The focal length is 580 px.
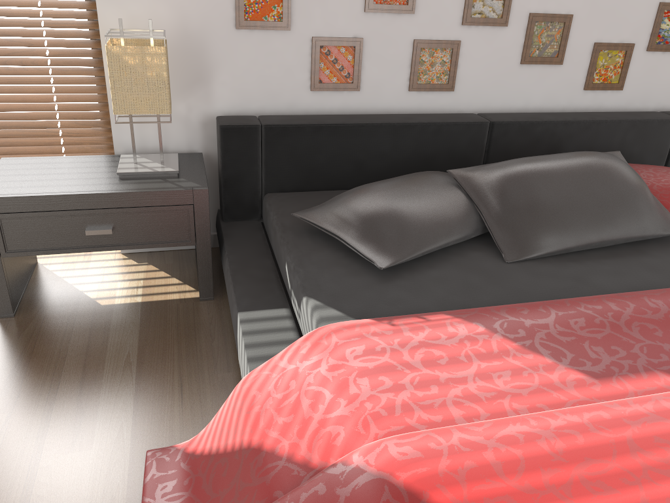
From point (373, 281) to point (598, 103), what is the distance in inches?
65.3

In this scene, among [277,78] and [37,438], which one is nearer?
[37,438]

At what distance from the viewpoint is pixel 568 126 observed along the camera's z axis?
2.42 m

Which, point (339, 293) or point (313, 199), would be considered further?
point (313, 199)

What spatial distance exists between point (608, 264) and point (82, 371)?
162 cm

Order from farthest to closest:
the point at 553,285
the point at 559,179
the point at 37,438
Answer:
the point at 559,179
the point at 553,285
the point at 37,438

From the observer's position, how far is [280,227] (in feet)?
6.32

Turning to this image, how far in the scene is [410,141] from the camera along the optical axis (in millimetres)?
2274

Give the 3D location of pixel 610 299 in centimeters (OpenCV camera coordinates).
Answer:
(73, 13, 153)

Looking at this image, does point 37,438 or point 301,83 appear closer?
point 37,438

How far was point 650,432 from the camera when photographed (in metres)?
1.07

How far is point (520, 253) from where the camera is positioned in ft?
5.87

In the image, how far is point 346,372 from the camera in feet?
4.02

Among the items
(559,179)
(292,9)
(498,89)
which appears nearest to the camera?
(559,179)

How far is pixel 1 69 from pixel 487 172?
6.14 feet

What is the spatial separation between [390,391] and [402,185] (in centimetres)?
89

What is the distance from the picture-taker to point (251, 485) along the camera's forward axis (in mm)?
1134

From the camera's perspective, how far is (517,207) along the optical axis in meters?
1.84

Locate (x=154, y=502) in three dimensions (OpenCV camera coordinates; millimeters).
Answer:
(-400, 554, 1284)

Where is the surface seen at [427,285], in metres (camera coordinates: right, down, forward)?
(0.26, 0.10, 1.62)

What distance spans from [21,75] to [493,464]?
7.47 feet

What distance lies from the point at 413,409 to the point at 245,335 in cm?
60

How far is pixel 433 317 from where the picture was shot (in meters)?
1.42
